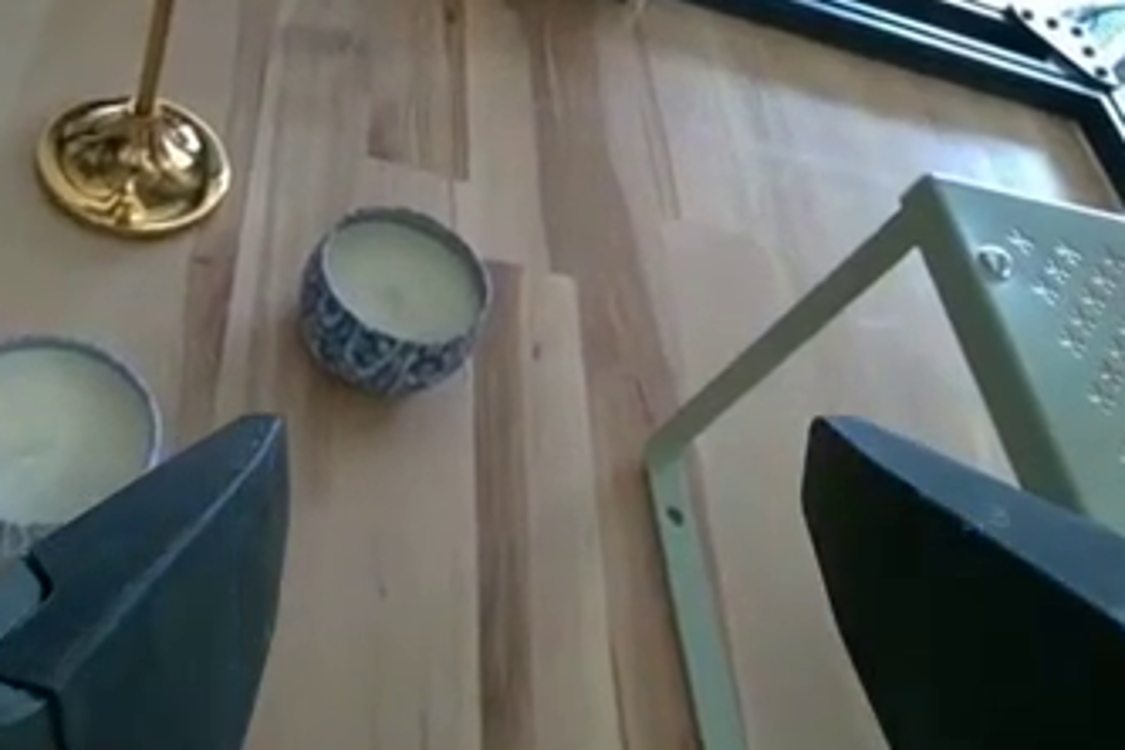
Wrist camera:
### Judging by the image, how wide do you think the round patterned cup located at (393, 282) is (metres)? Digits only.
0.059

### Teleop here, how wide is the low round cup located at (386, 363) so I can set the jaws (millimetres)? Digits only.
59

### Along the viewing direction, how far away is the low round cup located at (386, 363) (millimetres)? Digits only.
348

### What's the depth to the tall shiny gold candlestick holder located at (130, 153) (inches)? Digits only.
14.9

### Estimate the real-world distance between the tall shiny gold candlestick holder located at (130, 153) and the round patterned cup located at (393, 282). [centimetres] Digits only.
10.4

